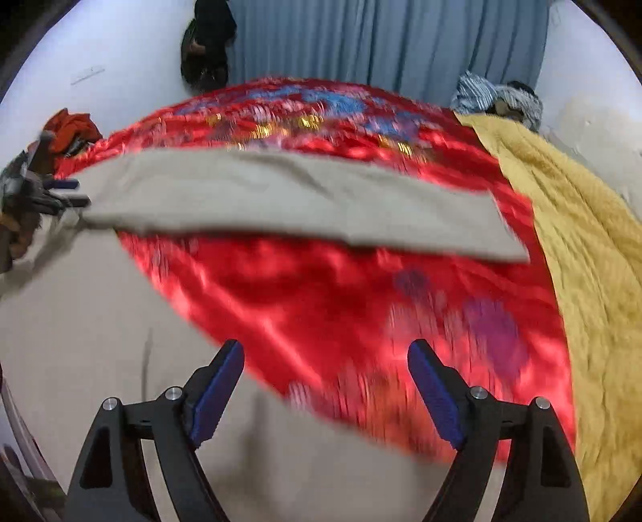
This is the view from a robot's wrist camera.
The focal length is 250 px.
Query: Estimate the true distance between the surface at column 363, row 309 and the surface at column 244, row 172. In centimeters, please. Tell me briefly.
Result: 23.5cm
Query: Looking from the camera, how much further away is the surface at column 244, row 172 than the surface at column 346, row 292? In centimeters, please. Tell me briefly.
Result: 10.0cm.
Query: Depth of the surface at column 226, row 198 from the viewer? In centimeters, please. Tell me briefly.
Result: Approximately 25.1cm.
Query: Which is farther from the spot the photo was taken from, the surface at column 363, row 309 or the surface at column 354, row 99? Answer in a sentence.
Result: The surface at column 354, row 99, it's more distant.
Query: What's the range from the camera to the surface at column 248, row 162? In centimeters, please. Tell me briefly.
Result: Approximately 31.0cm.
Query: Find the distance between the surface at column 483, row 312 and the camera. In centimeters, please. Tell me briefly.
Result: About 18.3cm from the camera.
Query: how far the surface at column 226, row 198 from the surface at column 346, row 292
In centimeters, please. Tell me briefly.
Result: Somewhere around 17.1cm.
